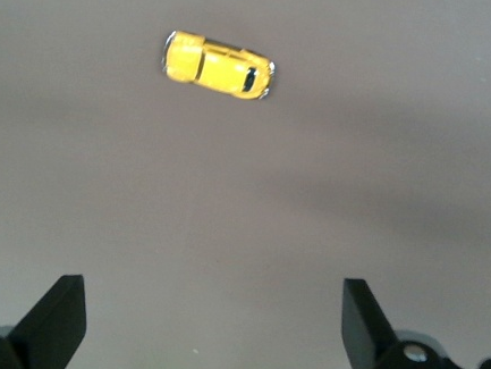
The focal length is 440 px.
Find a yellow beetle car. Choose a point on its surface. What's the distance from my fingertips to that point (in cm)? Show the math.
Where the fingertips would meet: at (217, 287), depth ≈ 16.4 cm
Yellow beetle car: at (200, 60), depth ≈ 42.1 cm
Forward = object depth − fingertip depth = 42.1 − 16.4 = 25.7 cm
Right of the fingertips ≈ -3.4 cm
Down from the fingertips ≈ -12.4 cm
Distance = √(forward² + right² + down²) = √(25.7² + (-3.4)² + (-12.4)²) = 28.7 cm
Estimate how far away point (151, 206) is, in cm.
50.6
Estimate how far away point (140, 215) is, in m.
0.510
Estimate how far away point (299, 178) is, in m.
0.490
